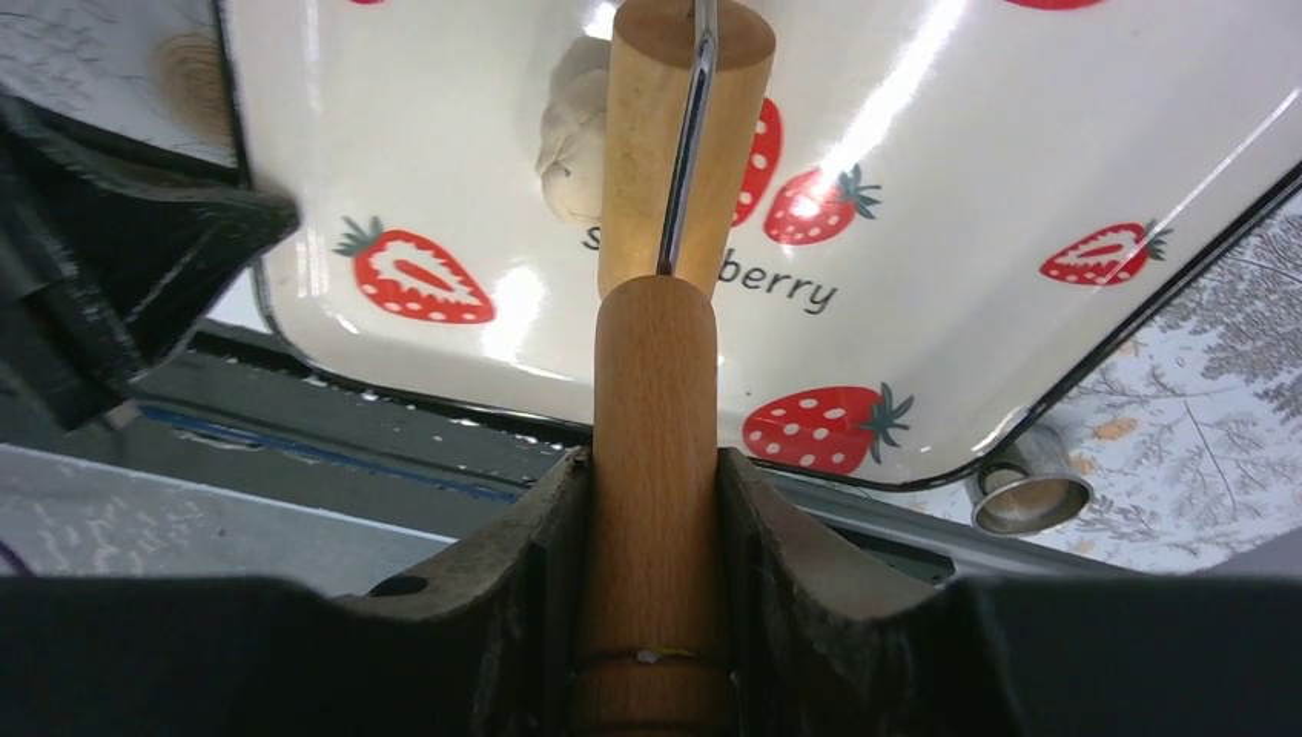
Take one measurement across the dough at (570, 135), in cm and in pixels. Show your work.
Real size ≈ 4.5 cm
Edge pixels: (566, 222), (574, 79)
Apparent size = sqrt((574 - 566)^2 + (222 - 79)^2) = 143 px
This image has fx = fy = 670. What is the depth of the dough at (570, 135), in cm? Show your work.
Depth = focal length * real size / apparent size = 670 * 4.5 / 143 = 21.1 cm
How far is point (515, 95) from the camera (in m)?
0.22
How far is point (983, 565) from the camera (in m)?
0.46
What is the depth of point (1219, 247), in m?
0.25
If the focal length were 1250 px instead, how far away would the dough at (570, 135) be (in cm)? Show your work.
Depth = focal length * real size / apparent size = 1250 * 4.5 / 143 = 39.3 cm
